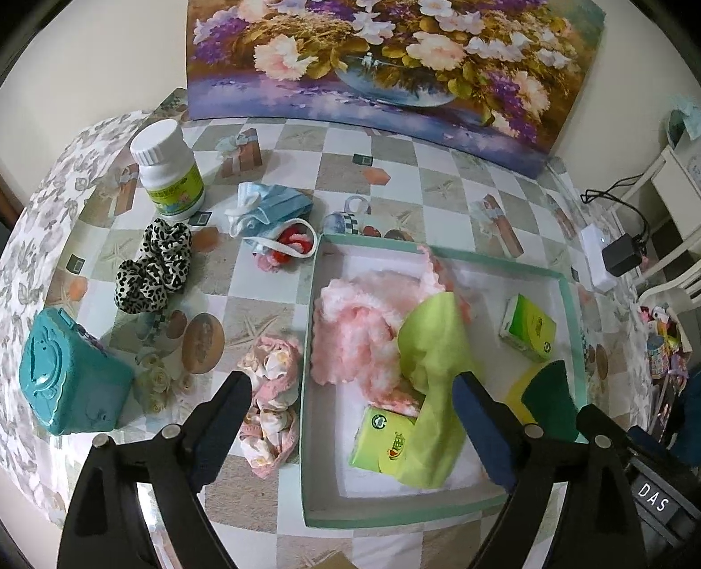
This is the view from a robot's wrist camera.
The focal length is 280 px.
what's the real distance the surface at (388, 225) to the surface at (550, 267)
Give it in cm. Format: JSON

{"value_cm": 22.9}

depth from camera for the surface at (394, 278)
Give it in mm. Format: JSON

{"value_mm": 220}

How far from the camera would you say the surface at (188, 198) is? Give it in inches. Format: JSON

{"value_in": 9.0}

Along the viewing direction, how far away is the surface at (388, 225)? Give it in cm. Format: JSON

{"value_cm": 27.9}

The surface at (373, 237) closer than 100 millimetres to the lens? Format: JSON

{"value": false}

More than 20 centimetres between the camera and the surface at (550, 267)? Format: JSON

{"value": true}

